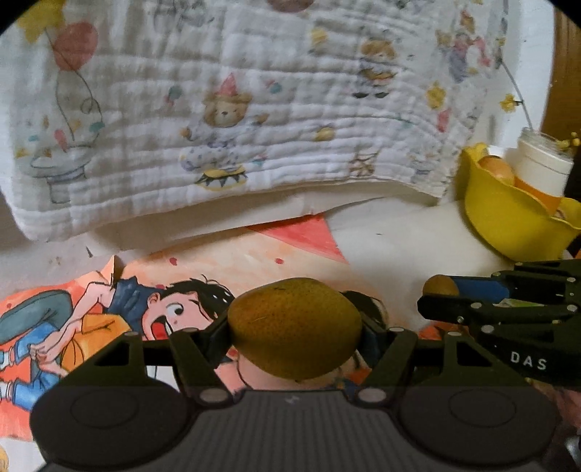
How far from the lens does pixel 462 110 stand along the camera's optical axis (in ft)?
0.720

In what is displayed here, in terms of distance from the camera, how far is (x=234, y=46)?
0.123m

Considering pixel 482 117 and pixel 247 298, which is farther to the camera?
pixel 482 117

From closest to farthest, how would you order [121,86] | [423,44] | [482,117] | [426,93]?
[121,86] < [423,44] < [426,93] < [482,117]

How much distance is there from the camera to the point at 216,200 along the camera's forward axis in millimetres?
192

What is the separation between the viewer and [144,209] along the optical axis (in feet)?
0.458

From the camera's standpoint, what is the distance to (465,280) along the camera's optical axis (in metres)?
0.170

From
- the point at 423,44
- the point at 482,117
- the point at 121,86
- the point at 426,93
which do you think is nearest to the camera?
the point at 121,86

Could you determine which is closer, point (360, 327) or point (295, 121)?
point (360, 327)

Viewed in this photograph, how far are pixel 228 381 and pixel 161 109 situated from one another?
16.9cm

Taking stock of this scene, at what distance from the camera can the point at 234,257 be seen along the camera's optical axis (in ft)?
0.771

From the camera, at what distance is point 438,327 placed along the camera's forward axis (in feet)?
0.621

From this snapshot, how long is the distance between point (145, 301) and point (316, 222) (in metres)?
0.176

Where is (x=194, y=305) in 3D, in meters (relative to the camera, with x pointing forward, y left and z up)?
(0.200, 0.078, -0.043)

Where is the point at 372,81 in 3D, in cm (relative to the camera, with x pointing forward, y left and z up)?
(17.6, -6.3, 13.4)

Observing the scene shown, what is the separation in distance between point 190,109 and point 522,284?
0.799 ft

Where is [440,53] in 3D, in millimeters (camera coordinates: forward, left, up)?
(169, -136, 183)

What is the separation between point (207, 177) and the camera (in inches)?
6.36

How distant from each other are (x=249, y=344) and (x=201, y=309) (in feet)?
0.303

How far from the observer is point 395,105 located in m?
0.195

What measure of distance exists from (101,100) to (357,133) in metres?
0.185

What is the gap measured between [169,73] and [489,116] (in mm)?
417

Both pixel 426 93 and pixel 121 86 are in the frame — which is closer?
pixel 121 86
